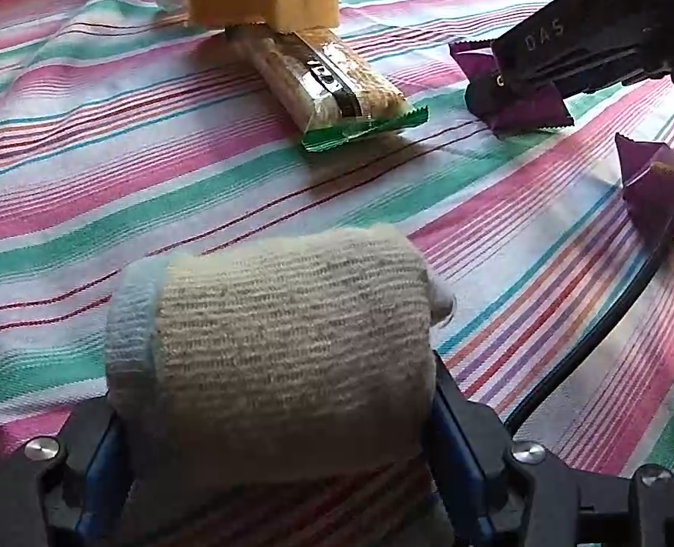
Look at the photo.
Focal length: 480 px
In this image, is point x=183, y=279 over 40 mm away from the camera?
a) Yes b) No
a)
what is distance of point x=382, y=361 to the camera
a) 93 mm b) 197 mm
a)
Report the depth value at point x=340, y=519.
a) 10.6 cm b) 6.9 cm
a)
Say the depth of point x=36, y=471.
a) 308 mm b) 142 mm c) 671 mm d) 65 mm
d)
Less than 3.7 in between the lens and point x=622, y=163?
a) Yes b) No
b)
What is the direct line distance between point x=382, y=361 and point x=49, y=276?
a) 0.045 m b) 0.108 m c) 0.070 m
b)
